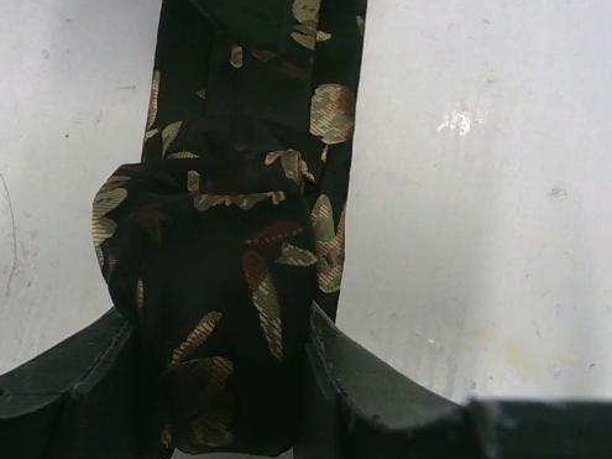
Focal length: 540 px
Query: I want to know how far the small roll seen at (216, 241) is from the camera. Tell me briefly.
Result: Somewhere near 10.3cm.
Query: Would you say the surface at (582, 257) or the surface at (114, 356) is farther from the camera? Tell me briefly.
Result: The surface at (582, 257), by depth.
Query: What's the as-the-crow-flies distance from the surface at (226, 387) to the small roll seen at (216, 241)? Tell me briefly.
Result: Close to 2.8cm.
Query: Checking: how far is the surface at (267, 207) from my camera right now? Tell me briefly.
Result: Approximately 11.0cm.
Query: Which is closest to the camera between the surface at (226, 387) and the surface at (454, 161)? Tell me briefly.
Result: Should be the surface at (226, 387).
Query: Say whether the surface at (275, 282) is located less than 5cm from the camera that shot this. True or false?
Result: False.
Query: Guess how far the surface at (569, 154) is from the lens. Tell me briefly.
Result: 18.0cm.
